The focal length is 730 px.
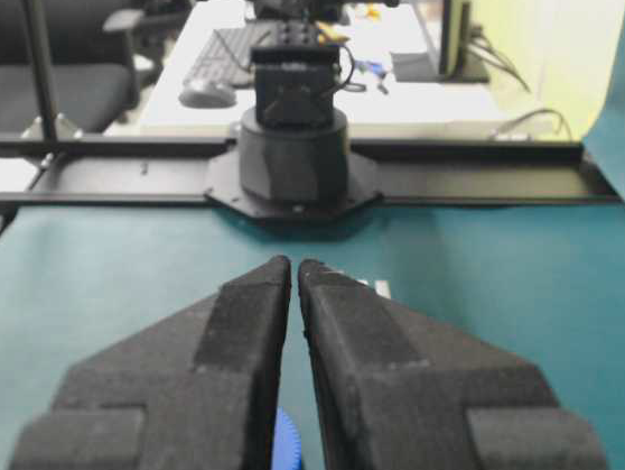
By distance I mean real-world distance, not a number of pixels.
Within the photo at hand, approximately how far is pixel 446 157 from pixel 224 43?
0.60 meters

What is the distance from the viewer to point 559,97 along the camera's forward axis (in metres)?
1.14

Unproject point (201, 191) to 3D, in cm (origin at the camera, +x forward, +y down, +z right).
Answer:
(85.8, -5.2, -13.1)

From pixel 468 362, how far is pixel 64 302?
2.001 ft

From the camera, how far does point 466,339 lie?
0.10 m

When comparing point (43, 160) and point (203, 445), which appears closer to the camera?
point (203, 445)

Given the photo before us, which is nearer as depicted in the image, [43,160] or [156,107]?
[43,160]

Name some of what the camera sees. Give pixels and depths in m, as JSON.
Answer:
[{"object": "gear", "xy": [287, 452], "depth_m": 0.489}]

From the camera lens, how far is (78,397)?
0.279ft

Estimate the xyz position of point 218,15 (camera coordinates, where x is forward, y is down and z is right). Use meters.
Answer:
(1.664, -0.499, -0.213)

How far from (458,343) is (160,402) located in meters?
0.04

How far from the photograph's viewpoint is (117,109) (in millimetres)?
1964

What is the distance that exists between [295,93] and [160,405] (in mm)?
678

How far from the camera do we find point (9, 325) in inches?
24.42

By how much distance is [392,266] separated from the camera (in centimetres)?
71.9

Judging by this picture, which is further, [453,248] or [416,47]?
[416,47]

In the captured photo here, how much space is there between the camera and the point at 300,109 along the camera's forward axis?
75.2 cm

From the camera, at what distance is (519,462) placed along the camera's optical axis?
0.08 m
